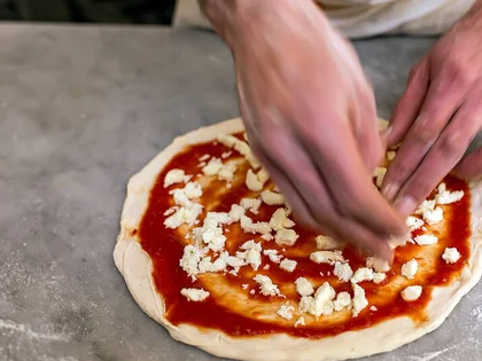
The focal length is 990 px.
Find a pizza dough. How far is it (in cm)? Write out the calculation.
Pixel: (282, 342)
Edges: (114, 256), (468, 290)
Span in pixels = √((468 - 114)² + (290 - 256)²) = 356 px
Physical span ≈ 27.5 cm
Depth = focal length × physical span / span in pixels = 990 × 27.5 / 356 = 76.5 cm
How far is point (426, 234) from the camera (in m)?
0.806
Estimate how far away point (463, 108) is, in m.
0.780
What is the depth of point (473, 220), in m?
0.821
